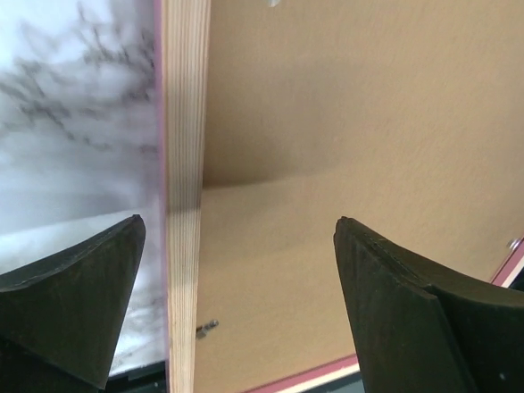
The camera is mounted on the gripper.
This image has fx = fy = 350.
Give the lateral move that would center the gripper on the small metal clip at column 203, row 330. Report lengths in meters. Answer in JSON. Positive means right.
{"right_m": -0.027}

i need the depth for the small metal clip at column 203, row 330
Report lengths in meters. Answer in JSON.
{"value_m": 0.222}

